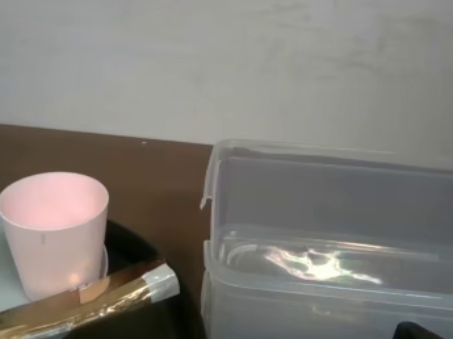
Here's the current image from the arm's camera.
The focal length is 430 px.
camera fixed. does the pink cup move left or right to get centred horizontally? Return JSON. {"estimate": "right"}
Is the width of the pink cup larger than 3 cm? Return JSON. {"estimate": true}
